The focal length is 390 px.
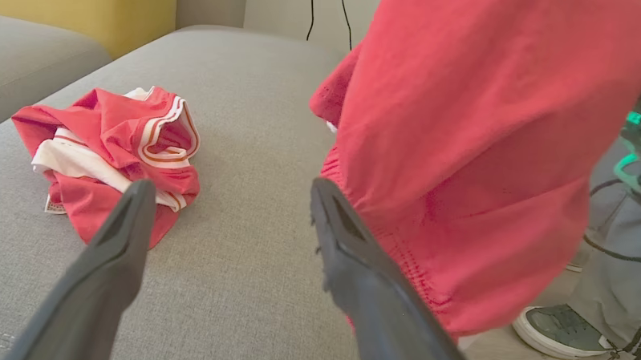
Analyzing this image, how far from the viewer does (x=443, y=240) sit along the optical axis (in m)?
0.161

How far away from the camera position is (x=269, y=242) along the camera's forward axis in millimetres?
396

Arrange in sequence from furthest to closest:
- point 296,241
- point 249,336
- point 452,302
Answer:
point 296,241 → point 249,336 → point 452,302

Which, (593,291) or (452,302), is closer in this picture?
(452,302)

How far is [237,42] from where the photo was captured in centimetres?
95.4

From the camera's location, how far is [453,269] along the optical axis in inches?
6.20

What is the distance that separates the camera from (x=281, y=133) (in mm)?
585

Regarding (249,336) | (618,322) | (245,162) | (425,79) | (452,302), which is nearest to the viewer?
(425,79)

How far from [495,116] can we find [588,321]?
90.6 cm

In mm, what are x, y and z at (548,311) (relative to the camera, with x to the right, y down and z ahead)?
(451, 262, 903)

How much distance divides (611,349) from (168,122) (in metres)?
0.947

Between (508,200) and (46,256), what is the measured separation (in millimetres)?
354

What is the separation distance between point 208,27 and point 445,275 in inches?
43.20

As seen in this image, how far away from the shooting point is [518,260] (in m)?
0.152

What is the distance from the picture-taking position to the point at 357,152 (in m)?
0.138

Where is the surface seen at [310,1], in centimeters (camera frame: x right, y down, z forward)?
(-3.1, -61.8, 133.1)

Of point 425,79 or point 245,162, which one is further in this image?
point 245,162

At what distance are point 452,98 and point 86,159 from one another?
0.316 meters

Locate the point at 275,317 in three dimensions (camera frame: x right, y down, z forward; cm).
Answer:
(-3.8, 11.4, 33.7)

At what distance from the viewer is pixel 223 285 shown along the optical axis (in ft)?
1.123

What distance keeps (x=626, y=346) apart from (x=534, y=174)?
2.842 feet

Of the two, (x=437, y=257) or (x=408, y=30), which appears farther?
(x=437, y=257)

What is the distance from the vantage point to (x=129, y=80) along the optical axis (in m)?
0.631
